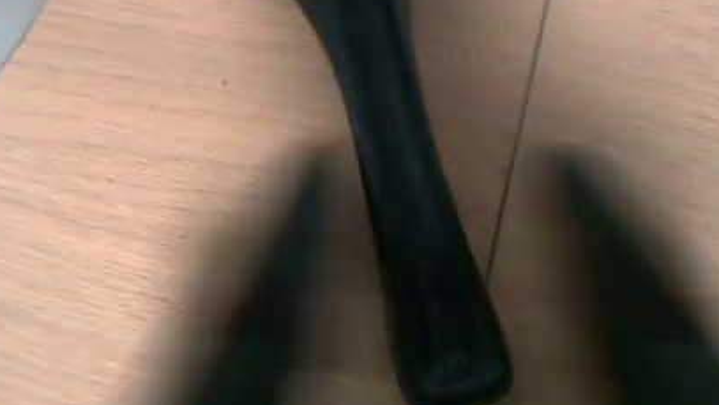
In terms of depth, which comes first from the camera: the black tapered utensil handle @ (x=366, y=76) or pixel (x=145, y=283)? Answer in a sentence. In the comparison between the black tapered utensil handle @ (x=366, y=76) and pixel (x=145, y=283), the closer to the camera is the black tapered utensil handle @ (x=366, y=76).
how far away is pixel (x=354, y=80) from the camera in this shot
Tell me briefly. The distance from the camera to pixel (x=354, y=80) is 12.3 cm.
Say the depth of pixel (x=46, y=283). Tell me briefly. The distance from the camera to pixel (x=46, y=283) is 14.8 cm.
